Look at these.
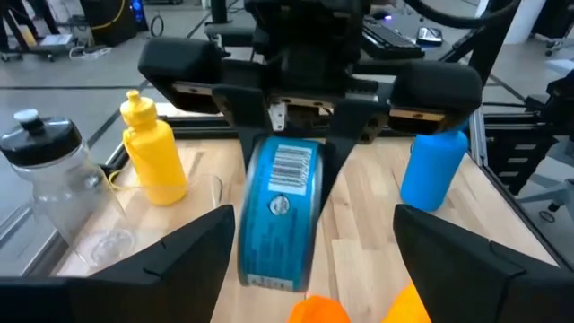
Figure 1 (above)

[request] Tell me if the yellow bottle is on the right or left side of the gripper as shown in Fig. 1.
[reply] left
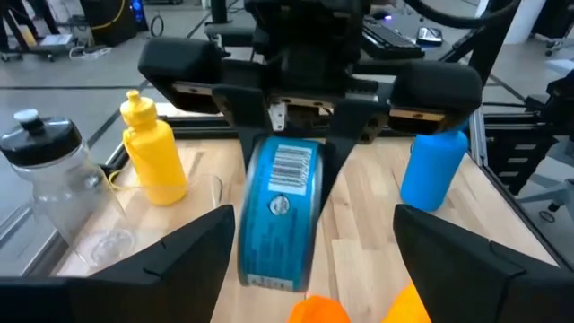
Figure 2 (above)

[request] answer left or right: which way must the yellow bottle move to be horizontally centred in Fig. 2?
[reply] right
